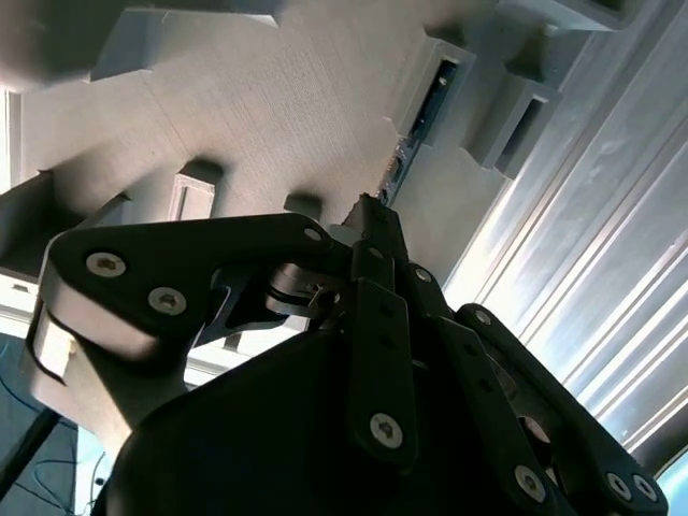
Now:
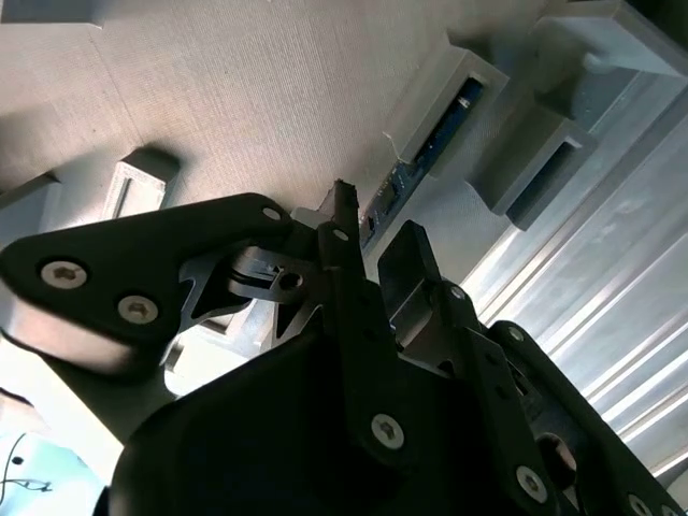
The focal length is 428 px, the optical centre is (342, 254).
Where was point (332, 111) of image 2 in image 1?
[339, 106]
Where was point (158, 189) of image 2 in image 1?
[209, 192]
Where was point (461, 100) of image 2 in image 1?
[440, 79]
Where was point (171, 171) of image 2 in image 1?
[217, 176]
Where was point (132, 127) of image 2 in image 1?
[182, 145]
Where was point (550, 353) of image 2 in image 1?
[565, 291]
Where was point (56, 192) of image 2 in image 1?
[129, 209]
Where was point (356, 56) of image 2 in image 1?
[352, 58]
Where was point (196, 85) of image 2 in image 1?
[228, 103]
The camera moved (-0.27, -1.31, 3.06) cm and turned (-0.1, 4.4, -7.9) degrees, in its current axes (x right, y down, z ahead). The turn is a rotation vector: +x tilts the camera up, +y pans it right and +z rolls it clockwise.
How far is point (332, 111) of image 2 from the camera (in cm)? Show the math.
In image 1: (339, 106)
Lens distortion: small
With the camera's turn undone = (339, 106) rotated by (0.1, -4.4, 7.9) degrees = (327, 104)
Shift in y = 104 - 111 = -7 px, too small to triangulate
Depth ≈ 14.5 cm
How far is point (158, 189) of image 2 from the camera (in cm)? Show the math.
In image 1: (209, 192)
Lens distortion: small
With the camera's turn undone = (209, 192) rotated by (0.1, -4.4, 7.9) degrees = (182, 169)
Shift in x = 182 - 158 = 24 px
Pixels from centre = 182 - 342 = -160 px
Depth = (focal length × move right - pixels from centre × move ahead) / shift = (428 × (-0.27) - (-160) × 3.06) / 24 = (-115.56 - (-489.6)) / 24 = 374.04 / 24 = 15.6 cm
